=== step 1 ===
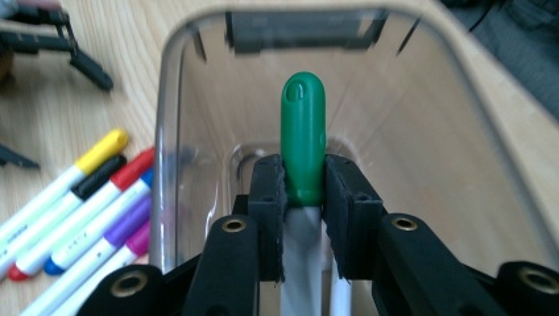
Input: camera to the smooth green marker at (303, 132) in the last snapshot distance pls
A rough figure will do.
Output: Seen from the camera, the smooth green marker at (303, 132) in the last snapshot lies at a depth of 102 mm.
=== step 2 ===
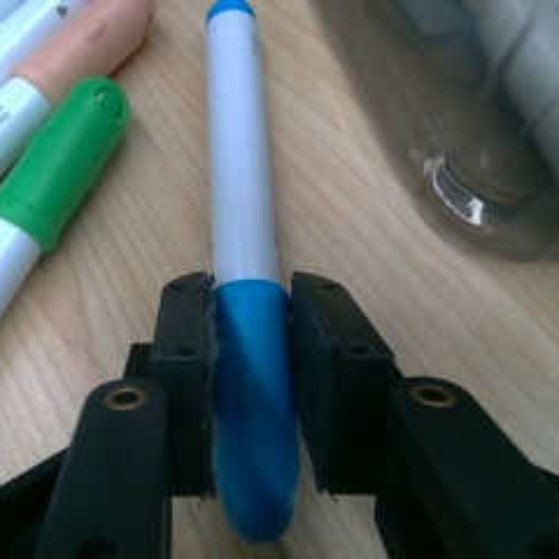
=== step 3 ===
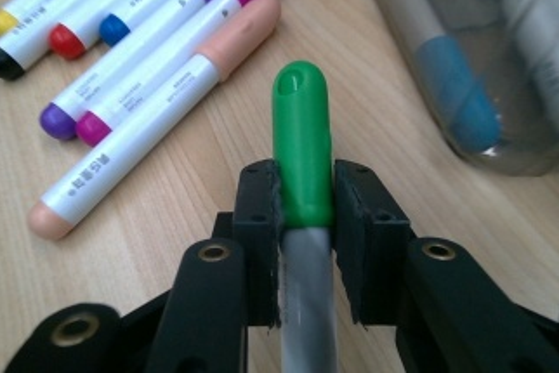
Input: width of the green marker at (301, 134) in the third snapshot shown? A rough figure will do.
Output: Edge to edge, the green marker at (301, 134) in the third snapshot shown spans 16 mm.
